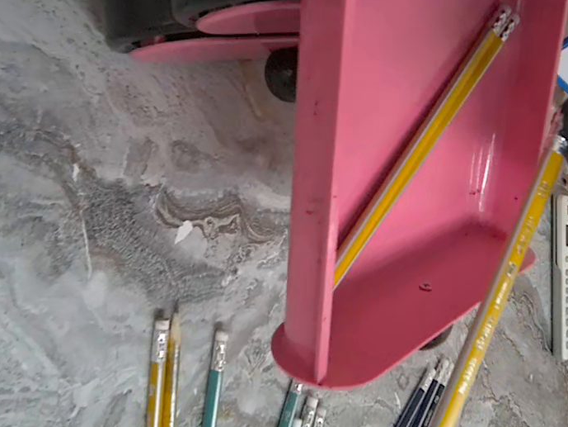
Depth-wise, the spot at (133,29) or the spot at (362,405): which comes first?
spot at (133,29)
I'd like the distance from the camera to the spot at (228,367). Give it in centimeters. Digits only.
32.6
Give the 3D distance separating the spot at (362,405) and the spot at (77,78). Give it in centimeters. Digits only.
26.7
Is the spot at (426,369) nearer to the camera than the spot at (395,239), or the other way round?
spot at (395,239)
